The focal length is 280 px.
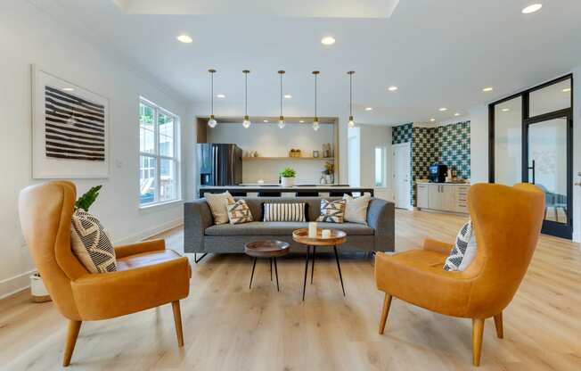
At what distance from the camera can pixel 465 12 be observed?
278cm

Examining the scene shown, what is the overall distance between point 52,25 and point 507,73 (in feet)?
19.9

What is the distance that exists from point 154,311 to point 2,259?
4.65 feet

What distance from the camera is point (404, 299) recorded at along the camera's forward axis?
167cm

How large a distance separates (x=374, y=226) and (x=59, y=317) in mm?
2995

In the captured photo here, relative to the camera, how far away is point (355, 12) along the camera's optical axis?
2920mm

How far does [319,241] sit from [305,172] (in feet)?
17.2

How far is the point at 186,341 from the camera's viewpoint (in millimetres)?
1742

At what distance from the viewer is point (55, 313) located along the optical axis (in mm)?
2100

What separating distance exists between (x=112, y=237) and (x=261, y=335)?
2913mm

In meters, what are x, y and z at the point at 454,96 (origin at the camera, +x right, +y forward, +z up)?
(3.38, 5.81, 1.83)

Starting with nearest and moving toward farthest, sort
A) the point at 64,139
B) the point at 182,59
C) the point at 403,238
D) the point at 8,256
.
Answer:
the point at 8,256, the point at 64,139, the point at 182,59, the point at 403,238

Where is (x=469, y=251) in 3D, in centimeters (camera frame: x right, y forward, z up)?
(98, 155, -37)

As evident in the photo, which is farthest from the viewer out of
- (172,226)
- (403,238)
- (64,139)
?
(172,226)

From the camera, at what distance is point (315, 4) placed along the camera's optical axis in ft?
9.53

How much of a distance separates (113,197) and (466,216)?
310 inches

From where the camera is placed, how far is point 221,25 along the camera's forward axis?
305 cm

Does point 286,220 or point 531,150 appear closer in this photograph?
point 286,220

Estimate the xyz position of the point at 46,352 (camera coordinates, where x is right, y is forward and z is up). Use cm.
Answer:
(-141, 163, -97)

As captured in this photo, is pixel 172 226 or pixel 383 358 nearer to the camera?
pixel 383 358

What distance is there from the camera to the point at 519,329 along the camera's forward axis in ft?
6.18

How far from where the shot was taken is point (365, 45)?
3508 millimetres

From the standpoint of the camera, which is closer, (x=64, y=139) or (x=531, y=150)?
(x=64, y=139)
